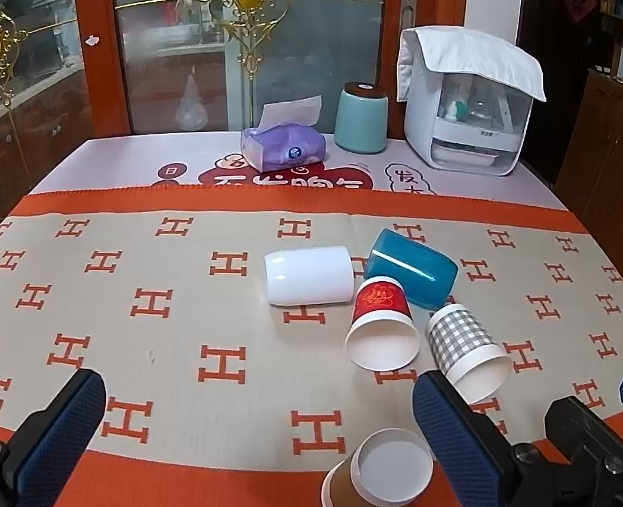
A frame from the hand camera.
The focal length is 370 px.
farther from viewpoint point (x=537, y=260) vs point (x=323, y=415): Point (x=537, y=260).
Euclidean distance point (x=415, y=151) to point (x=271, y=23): 42.1 cm.
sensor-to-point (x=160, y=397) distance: 30.0 cm.
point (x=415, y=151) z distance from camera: 77.0 cm.
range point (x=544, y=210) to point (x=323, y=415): 64.9 cm.
